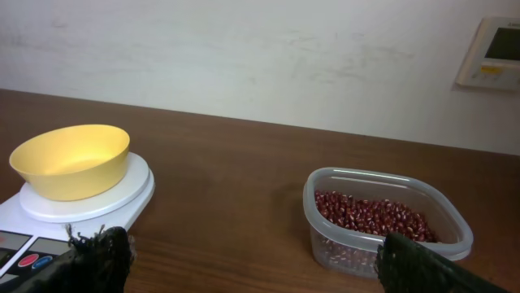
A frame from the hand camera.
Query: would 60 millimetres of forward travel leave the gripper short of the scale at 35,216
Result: Yes
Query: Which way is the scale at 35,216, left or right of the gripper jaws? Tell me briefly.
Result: Easy: left.
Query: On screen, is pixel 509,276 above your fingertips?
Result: No.
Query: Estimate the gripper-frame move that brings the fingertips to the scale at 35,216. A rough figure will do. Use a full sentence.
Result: Move the gripper 241 millimetres to the left, 115 millimetres down and 151 millimetres forward.
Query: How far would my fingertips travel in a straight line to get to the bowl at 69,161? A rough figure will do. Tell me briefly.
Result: 362 millimetres away.
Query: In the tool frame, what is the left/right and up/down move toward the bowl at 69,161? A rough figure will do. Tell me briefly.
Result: You'd move 256 millimetres to the left and 94 millimetres down.
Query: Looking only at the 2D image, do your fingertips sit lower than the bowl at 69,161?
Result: Yes.
